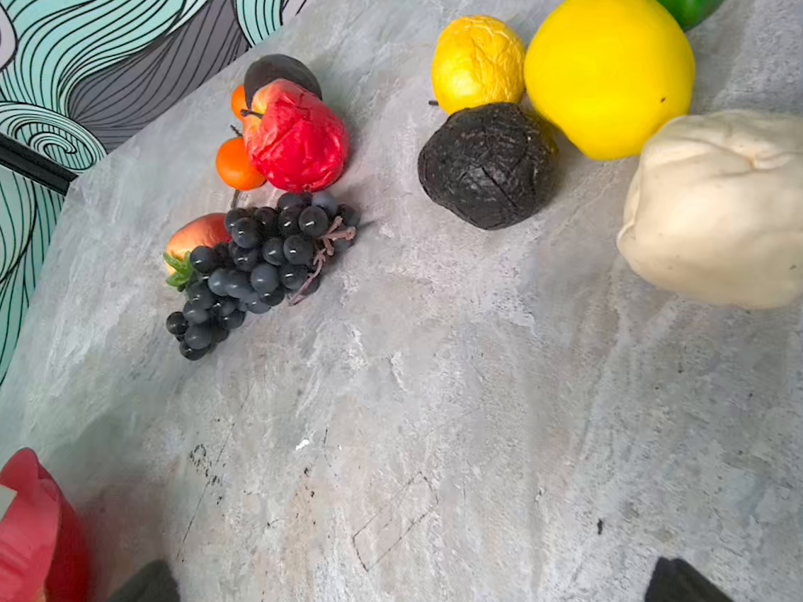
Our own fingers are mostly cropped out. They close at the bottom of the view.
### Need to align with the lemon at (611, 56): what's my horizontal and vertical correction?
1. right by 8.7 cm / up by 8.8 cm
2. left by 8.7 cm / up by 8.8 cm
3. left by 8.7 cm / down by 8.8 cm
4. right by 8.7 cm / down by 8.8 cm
1

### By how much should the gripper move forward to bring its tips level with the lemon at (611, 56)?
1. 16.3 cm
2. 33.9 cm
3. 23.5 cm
1

